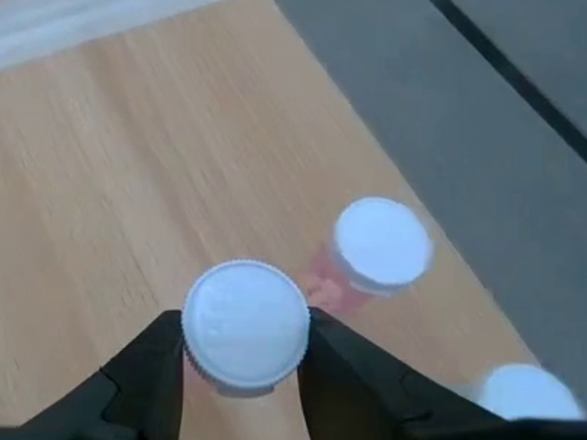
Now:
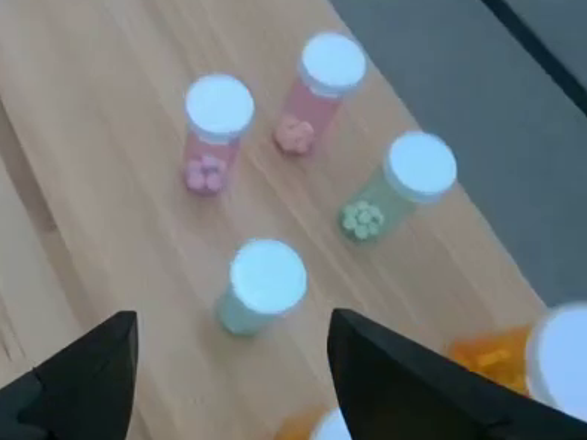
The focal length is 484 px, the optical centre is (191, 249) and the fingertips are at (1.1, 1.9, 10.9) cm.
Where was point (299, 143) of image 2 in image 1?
[325, 307]
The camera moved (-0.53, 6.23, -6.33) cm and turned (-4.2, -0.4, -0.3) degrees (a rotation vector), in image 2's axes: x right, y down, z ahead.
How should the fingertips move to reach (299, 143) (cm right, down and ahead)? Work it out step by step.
Match in image 1: (325, 307)
Lens distortion: small
With the camera's turn undone = (325, 307) rotated by (4.2, 0.4, 0.3) degrees = (328, 272)
Disparity in y = 272 − 143 = 129 px
Pixels from centre = 272 − 249 = 23 px
Depth = (focal length × move down − pixels from centre × move ahead) ÷ disparity = (484 × 6.23 − 23 × (-6.33)) ÷ 129 = (3015.32 − (-145.59)) ÷ 129 = 3160.91 ÷ 129 = 24.5 cm
Right of the camera = (x − centre x) × depth ÷ focal length = (299 − 191) × 24.5 ÷ 484 = 5.5 cm
Down from the camera = (y − centre y) × depth ÷ focal length = (143 − 249) × 24.5 ÷ 484 = -5.4 cm
Offset = (right, down, depth) − fingertips = (5.5, -5.4, 24.5) − (1.1, 1.9, 10.9) = (4.4, -7.3, 13.6) cm
Would closing now pinch that exact spot? no
